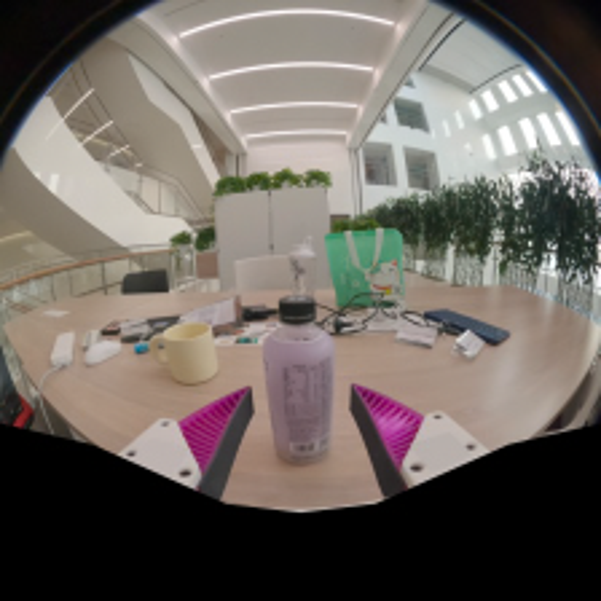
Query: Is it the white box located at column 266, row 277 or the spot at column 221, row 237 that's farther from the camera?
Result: The spot at column 221, row 237.
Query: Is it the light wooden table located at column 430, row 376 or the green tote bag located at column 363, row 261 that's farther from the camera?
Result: The green tote bag.
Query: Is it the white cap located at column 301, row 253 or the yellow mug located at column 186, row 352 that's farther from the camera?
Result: The white cap.
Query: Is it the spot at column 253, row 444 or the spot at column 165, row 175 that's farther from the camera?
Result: The spot at column 165, row 175.
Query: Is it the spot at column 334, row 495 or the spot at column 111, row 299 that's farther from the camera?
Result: The spot at column 111, row 299.
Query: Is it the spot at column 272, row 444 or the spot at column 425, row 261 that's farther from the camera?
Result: The spot at column 425, row 261.
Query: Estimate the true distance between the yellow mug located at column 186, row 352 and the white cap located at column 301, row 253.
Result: Approximately 499 mm.
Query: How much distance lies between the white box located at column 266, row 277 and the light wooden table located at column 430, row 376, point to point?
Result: Approximately 1002 mm.
